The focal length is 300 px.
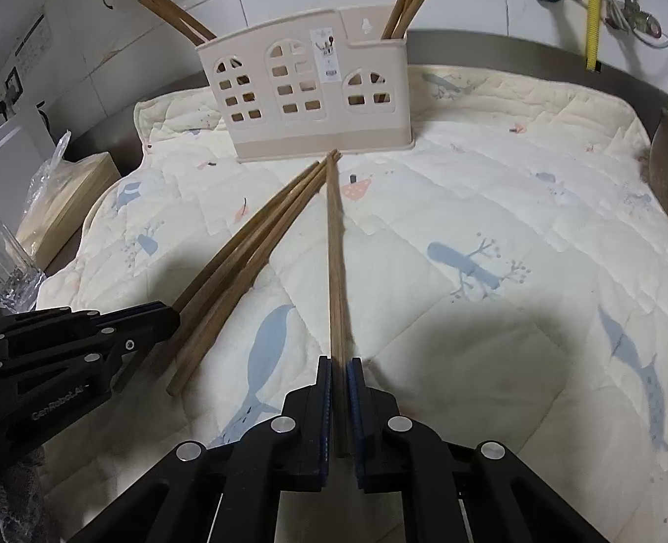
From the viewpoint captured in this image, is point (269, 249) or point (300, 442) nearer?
point (300, 442)

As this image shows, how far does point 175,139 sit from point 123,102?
0.175m

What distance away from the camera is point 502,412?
0.330 feet

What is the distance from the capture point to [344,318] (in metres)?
0.148

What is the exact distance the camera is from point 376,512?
85mm

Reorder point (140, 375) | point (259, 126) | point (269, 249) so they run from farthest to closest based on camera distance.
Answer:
point (259, 126) > point (269, 249) > point (140, 375)

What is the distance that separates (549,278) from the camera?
140mm

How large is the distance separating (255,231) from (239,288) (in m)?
0.051

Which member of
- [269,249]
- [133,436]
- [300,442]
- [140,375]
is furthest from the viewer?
[269,249]

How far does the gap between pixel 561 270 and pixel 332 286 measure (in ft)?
0.445

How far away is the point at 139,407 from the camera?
0.425ft

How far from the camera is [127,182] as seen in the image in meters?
0.335

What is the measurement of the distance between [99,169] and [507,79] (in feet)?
2.008

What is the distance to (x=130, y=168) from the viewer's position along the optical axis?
453 millimetres

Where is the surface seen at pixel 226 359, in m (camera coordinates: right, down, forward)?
(-0.055, 0.044, 0.143)

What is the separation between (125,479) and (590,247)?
1.017ft

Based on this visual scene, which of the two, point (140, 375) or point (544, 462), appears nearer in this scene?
point (544, 462)

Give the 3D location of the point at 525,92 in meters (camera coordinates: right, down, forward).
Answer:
(0.228, -0.220, 0.264)

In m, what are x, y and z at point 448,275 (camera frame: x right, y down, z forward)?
(0.061, 0.001, 0.156)

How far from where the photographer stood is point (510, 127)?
27.6 cm

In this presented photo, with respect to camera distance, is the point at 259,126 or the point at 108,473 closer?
the point at 108,473

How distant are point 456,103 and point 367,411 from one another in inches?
13.73

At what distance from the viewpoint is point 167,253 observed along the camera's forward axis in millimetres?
219
